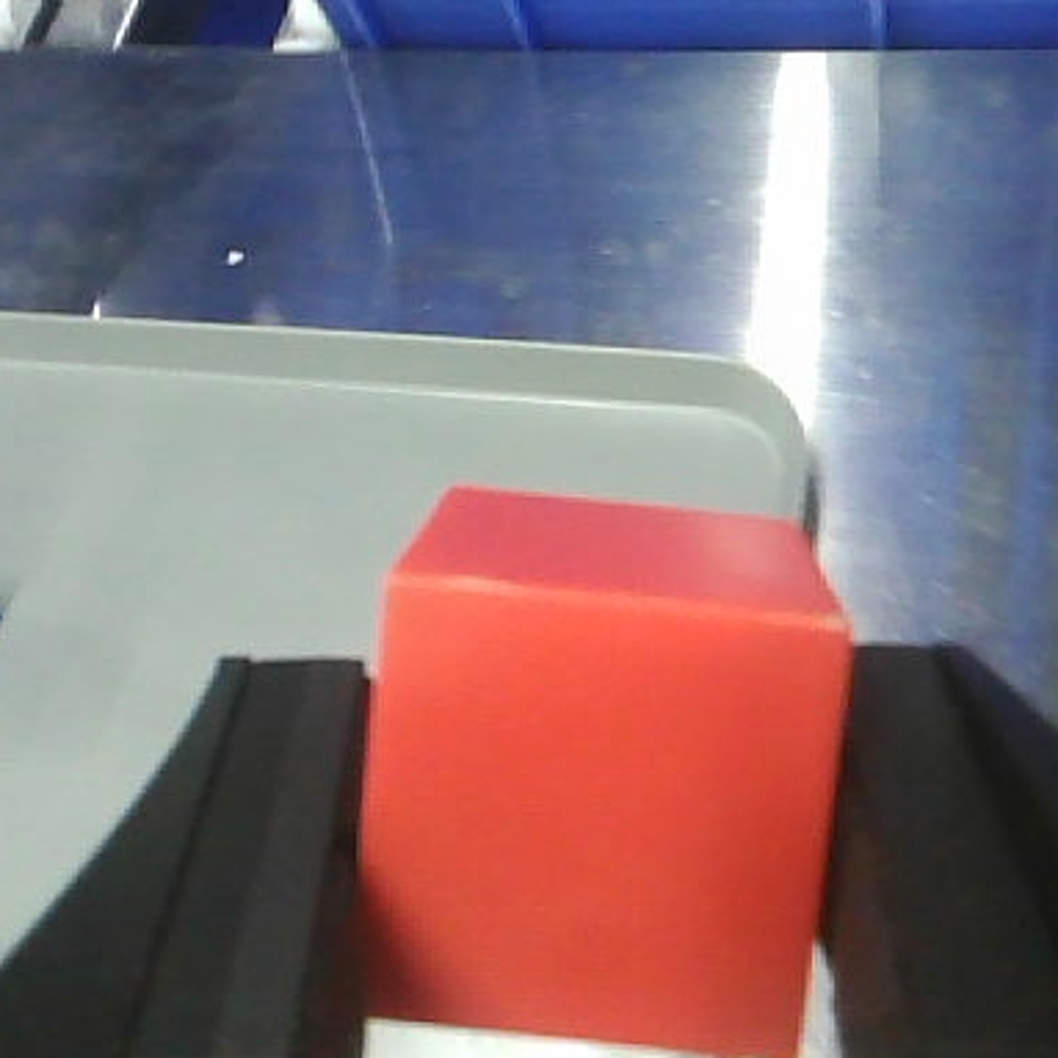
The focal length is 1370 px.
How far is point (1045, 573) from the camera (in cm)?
34.7
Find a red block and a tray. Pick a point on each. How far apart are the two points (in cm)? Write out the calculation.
Red block: at (609, 694), depth: about 9.7 cm
Tray: at (175, 495), depth: about 41.6 cm
Offset across the image: about 12.7 cm
Depth offset = 41.6 - 9.7 = 31.9 cm
Distance = sqrt(offset across the image^2 + depth offset^2) = sqrt(12.7^2 + 31.9^2) = 34.3 cm
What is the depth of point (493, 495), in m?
0.124
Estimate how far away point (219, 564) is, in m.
0.397
